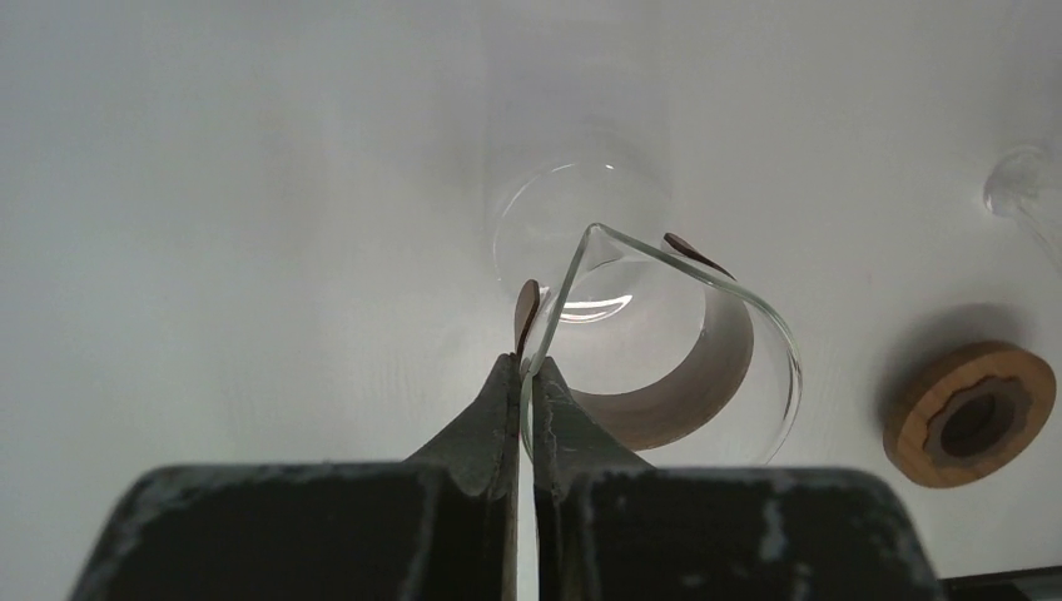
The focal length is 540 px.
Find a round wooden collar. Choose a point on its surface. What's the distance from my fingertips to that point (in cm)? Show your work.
Where the fingertips would meet: pixel (528, 366), depth ≈ 14.9 cm
Round wooden collar: pixel (967, 418), depth ≈ 33.4 cm
Forward = object depth - fingertip depth = 33.4 - 14.9 = 18.5 cm
Right of the fingertips ≈ 27.4 cm
Down from the fingertips ≈ 5.5 cm
Distance = √(forward² + right² + down²) = √(18.5² + 27.4² + 5.5²) = 33.5 cm
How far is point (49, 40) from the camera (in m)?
0.197
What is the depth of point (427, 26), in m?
0.213
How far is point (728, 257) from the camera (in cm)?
27.6
